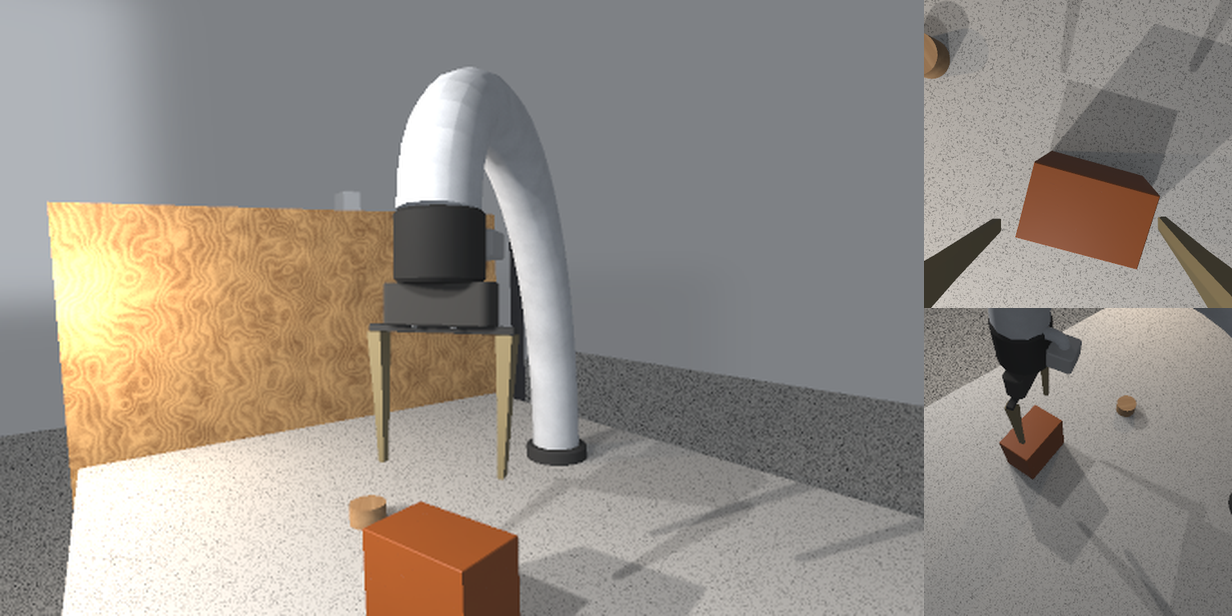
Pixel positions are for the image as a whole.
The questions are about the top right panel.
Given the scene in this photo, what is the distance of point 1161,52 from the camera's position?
0.276 meters

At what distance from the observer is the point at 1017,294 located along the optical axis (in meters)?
0.320

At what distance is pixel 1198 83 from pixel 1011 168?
0.225 m

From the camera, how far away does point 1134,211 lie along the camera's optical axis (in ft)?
0.697

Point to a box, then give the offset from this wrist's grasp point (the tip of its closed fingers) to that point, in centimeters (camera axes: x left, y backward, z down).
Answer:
(1088,209), offset (-0.7, -4.5, 0.1)

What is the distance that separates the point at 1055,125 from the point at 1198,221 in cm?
19.5

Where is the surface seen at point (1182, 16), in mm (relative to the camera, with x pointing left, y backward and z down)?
(-109, -270, -144)

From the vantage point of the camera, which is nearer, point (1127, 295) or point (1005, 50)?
point (1005, 50)

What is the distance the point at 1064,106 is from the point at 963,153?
0.125m

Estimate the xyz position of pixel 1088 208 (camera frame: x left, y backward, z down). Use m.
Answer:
(-0.009, -0.215, 0.044)

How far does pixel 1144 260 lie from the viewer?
30.5cm

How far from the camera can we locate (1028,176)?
302 mm

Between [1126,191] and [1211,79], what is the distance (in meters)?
0.165

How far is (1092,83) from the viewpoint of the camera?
0.285 meters

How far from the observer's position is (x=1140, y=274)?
307 mm

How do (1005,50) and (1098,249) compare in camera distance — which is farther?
(1005,50)

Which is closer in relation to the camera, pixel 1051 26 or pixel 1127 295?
pixel 1051 26

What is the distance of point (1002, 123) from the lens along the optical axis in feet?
0.974
